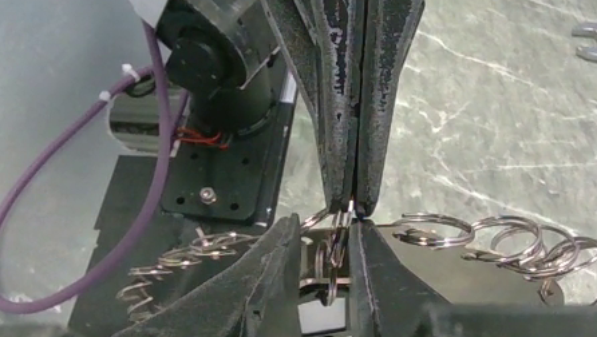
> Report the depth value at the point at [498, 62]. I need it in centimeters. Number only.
50.7
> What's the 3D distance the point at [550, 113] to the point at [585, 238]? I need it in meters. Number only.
0.120
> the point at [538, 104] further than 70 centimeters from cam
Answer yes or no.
no
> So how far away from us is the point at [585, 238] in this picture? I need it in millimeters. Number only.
404
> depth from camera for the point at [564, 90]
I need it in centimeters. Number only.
48.6
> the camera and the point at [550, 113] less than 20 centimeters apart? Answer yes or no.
no
